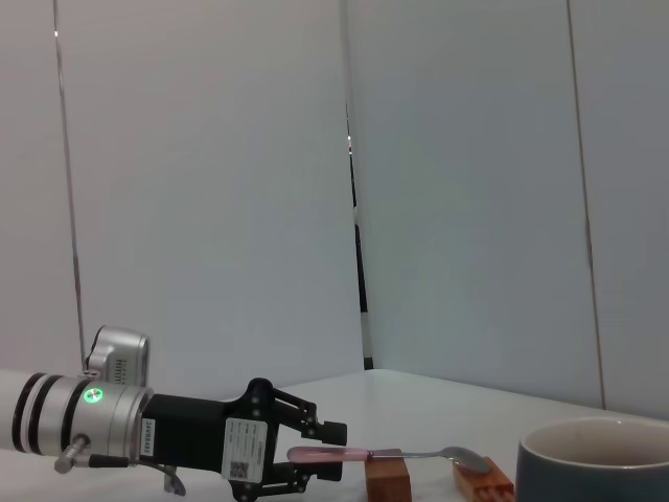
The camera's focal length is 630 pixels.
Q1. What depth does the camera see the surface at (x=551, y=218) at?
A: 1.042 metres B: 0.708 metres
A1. B: 0.708 metres

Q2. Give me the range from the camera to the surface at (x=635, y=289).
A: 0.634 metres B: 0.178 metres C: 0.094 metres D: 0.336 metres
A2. A: 0.634 metres

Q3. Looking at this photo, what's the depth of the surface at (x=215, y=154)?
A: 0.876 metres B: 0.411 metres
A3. A: 0.876 metres

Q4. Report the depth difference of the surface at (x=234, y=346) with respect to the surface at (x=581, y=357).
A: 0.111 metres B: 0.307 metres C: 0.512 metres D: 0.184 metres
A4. D: 0.184 metres

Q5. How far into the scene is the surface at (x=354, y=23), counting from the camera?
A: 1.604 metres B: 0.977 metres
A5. B: 0.977 metres

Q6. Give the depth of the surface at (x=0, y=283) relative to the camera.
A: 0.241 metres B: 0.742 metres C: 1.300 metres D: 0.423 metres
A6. B: 0.742 metres

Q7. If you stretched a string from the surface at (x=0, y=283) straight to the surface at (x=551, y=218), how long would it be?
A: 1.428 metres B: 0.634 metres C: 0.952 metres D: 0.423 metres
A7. B: 0.634 metres

